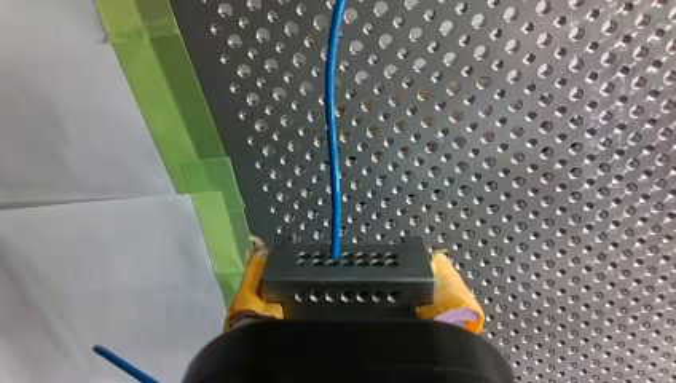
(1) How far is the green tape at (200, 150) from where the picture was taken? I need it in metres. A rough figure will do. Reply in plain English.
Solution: Relative to the camera, the green tape at (200, 150) sits at a depth of 0.37 metres.
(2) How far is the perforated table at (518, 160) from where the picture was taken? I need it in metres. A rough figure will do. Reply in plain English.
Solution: Relative to the camera, the perforated table at (518, 160) sits at a depth of 0.36 metres.
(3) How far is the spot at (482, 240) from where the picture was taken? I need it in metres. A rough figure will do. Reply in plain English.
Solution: Relative to the camera, the spot at (482, 240) sits at a depth of 0.39 metres.
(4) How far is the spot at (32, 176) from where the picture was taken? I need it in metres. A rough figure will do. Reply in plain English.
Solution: Relative to the camera, the spot at (32, 176) sits at a depth of 0.40 metres.
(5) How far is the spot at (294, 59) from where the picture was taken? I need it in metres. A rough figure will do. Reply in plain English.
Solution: Relative to the camera, the spot at (294, 59) sits at a depth of 0.33 metres.
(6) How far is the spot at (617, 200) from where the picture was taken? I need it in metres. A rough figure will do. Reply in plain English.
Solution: Relative to the camera, the spot at (617, 200) sits at a depth of 0.37 metres.
